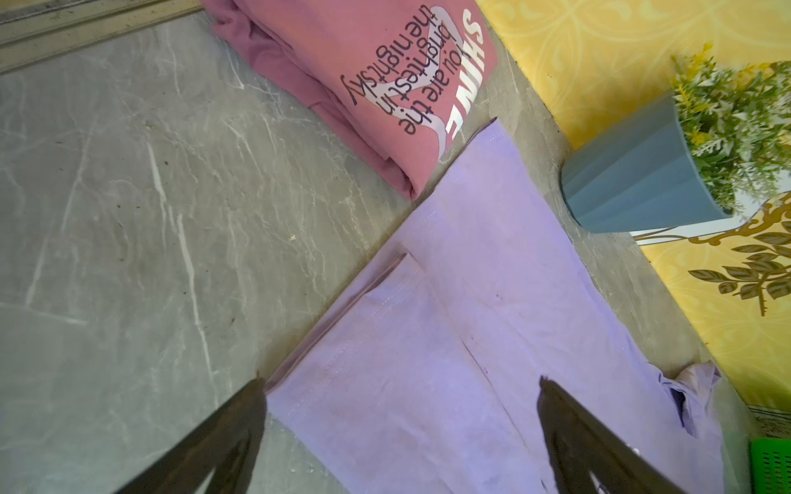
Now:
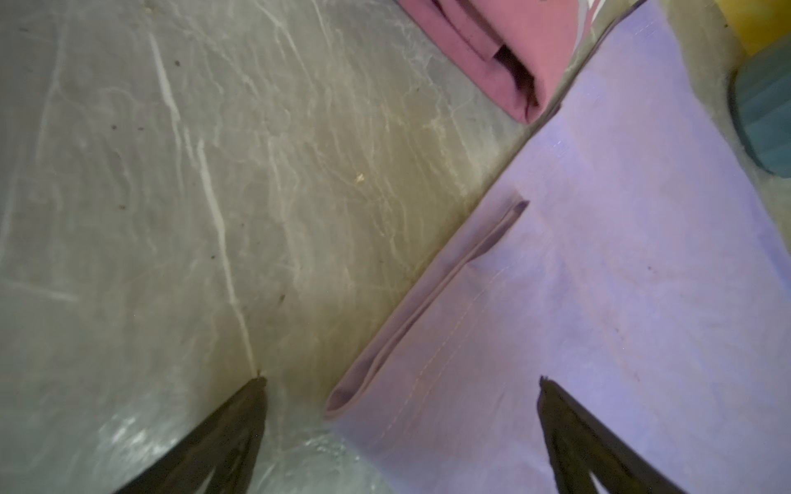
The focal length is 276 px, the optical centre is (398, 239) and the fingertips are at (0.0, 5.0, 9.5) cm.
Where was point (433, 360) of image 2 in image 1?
[337, 360]
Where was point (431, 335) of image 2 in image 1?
[336, 342]
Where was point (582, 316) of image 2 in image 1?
[441, 328]
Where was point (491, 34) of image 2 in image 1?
[382, 150]
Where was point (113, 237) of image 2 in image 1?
[113, 280]
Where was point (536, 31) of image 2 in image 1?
[407, 151]
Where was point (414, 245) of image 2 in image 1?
[329, 283]
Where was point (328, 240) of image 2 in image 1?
[268, 280]
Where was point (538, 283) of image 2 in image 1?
[413, 307]
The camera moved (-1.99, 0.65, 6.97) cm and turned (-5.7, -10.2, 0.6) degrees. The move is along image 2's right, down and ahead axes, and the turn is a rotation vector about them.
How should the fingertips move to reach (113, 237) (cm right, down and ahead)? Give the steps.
In image 1: (113, 280)
Lens distortion: small
Without the rotation = (113, 280) rotated by (5.7, 10.2, -0.6) degrees = (202, 251)
Shift in x = 202 − 113 = 89 px
Pixels from centre = 202 − 398 = -196 px
Depth = (focal length × move right − pixels from centre × move ahead) / shift = (276 × (-1.99) − (-196) × 6.97) / 89 = (-549.24 − (-1366.12)) / 89 = 816.88 / 89 = 9.2 cm
Right of the camera = (x − centre x) × depth / focal length = (113 − 398) × 9.2 / 276 = -9.5 cm
Down from the camera = (y − centre y) × depth / focal length = (237 − 239) × 9.2 / 276 = -0.1 cm
From the fingertips = (right, down, depth) − fingertips = (-9.5, -0.1, 9.2) − (0.0, 5.0, 9.5) = (-9.5, -5.1, -0.3) cm
Between the fingers? no
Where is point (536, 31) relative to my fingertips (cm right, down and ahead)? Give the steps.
In image 1: (407, 151)
Lens distortion: small
Without the rotation = (407, 151) rotated by (5.7, 10.2, -0.6) degrees = (457, 117)
Shift in y = 117 − 31 = 86 px
Pixels from centre = 117 − 239 = -122 px
Depth = (focal length × move down − pixels from centre × move ahead) / shift = (276 × 0.65 − (-122) × 6.97) / 86 = (179.4 − (-850.34)) / 86 = 1029.74 / 86 = 12.0 cm
Right of the camera ≈ 6.0 cm
Down from the camera ≈ -8.5 cm
From the fingertips = (right, down, depth) − fingertips = (6.0, -8.5, 12.0) − (0.0, 5.0, 9.5) = (6.0, -13.5, 2.5) cm
Between the fingers? no
